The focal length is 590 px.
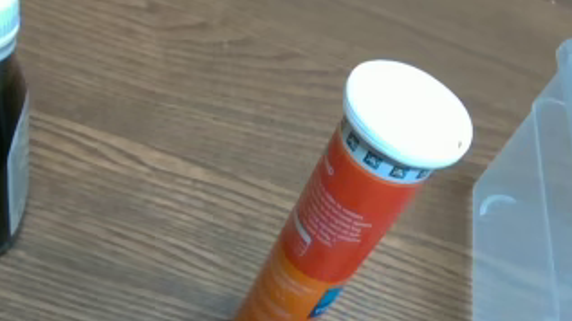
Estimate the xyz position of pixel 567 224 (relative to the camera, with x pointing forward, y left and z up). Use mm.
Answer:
(230, -110, -25)

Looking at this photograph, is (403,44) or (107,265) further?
(403,44)

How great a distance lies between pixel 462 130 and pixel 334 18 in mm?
303

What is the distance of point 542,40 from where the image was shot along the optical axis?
0.52 meters

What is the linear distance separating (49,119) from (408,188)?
202 mm

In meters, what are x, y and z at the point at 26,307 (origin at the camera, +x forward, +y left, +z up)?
(0.217, 0.099, -0.056)

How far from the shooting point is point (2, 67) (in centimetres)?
17.6

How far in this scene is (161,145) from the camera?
0.967ft

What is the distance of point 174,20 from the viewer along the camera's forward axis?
0.37 metres

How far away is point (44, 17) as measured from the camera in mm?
332

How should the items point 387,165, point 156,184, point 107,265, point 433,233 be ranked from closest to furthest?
point 387,165 → point 107,265 → point 156,184 → point 433,233

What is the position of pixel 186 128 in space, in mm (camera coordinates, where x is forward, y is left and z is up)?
(308, 52, 16)

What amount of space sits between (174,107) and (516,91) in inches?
10.63

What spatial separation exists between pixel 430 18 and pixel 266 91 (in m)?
0.20

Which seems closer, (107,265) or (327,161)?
(327,161)

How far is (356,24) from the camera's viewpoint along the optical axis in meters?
0.44

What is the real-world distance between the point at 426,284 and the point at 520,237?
0.05m

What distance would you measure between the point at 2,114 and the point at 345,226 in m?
0.11

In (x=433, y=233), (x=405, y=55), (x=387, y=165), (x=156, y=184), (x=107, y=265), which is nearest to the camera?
(x=387, y=165)

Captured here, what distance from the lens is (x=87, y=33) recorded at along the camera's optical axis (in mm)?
334

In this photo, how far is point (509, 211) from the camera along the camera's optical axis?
0.29 m

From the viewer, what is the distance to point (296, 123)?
0.34 m

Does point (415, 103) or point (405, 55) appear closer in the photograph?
point (415, 103)
